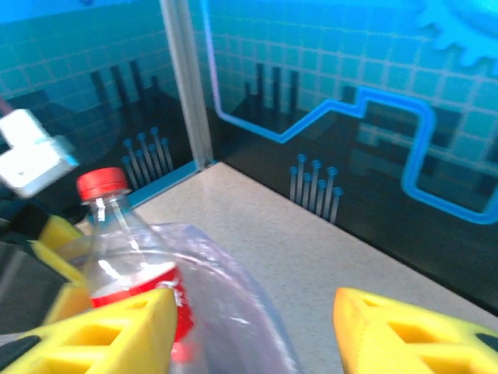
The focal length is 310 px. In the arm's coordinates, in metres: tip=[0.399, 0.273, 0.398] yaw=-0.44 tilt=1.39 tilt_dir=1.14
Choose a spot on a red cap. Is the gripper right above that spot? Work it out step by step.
Red cap: pixel (96, 183)
Spot straight below the gripper: below the picture
Offset right in the picture ≈ -0.107 m
Offset up in the picture ≈ 0.113 m
Picture right, in the arm's axes = (cos(yaw), sin(yaw)) = (cos(-0.44), sin(-0.44)) = (0.905, -0.426)
Picture up, in the arm's axes = (-sin(yaw), cos(yaw)) = (0.426, 0.905)
Move = offset right × picture right + offset up × picture up = -0.107 × (0.905, -0.426) + 0.113 × (0.426, 0.905) = (-0.049, 0.148) m
Goal = tip + move = (0.399, 0.273) + (-0.049, 0.148) = (0.350, 0.421) m
Length of the move = √((-0.049)² + 0.148²) = 0.156 m
Lined up (within 0.02 m)? 0.156 ≥ 0.02, so no
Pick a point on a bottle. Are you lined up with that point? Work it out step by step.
Bottle: pixel (130, 261)
Spot straight below the gripper: below the picture
Offset right in the picture ≈ -0.085 m
Offset up in the picture ≈ 0.079 m
Picture right, in the arm's axes = (cos(yaw), sin(yaw)) = (cos(-0.44), sin(-0.44)) = (0.905, -0.426)
Picture up, in the arm's axes = (-sin(yaw), cos(yaw)) = (0.426, 0.905)
Move = offset right × picture right + offset up × picture up = -0.085 × (0.905, -0.426) + 0.079 × (0.426, 0.905) = (-0.043, 0.108) m
Goal = tip + move = (0.399, 0.273) + (-0.043, 0.108) = (0.356, 0.381) m
Length of the move = √((-0.043)² + 0.108²) = 0.116 m
Lined up (within 0.02 m)? 0.116 ≥ 0.02, so no
